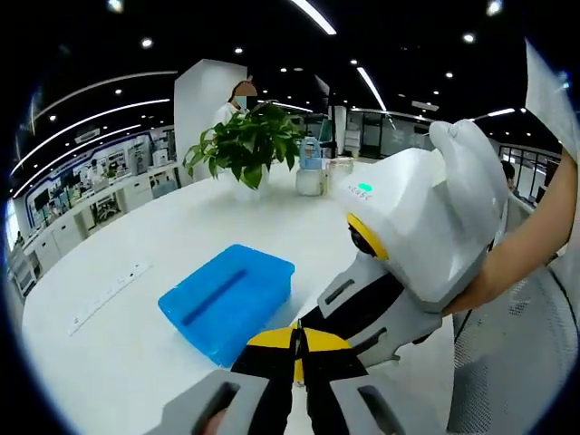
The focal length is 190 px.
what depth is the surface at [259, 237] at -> 43.3 centimeters
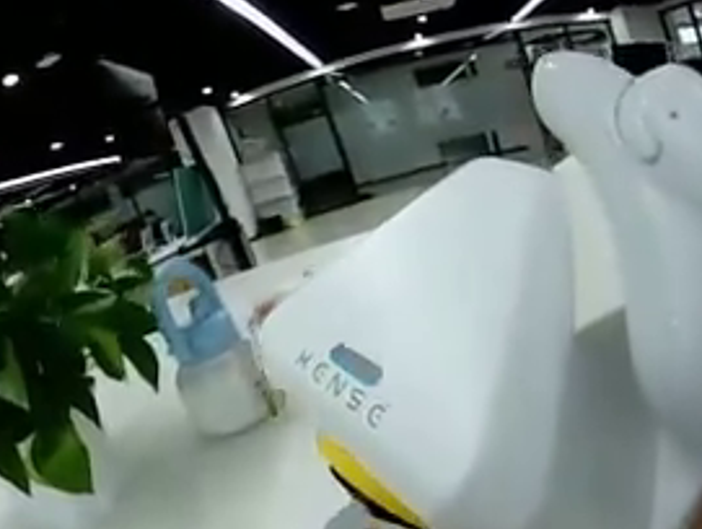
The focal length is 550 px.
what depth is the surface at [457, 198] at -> 7.5 centimeters
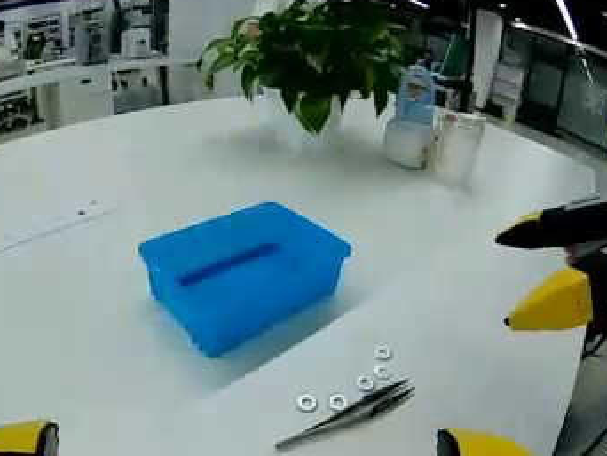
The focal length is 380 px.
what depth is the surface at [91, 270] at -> 29.1 centimeters
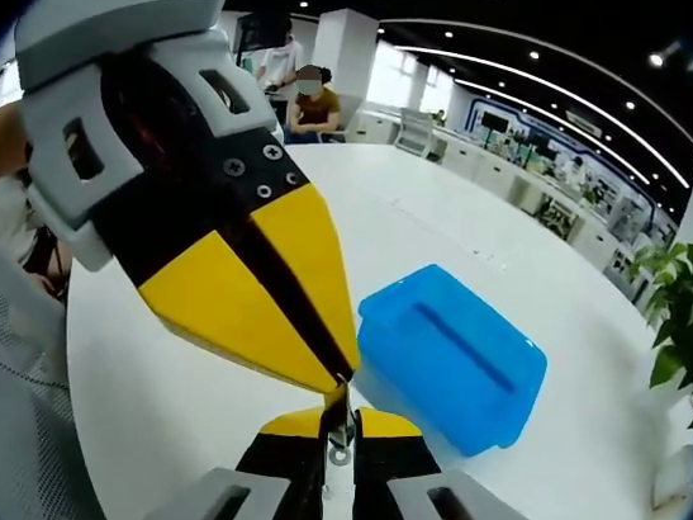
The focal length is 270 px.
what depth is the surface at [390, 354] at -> 20.5 centimeters
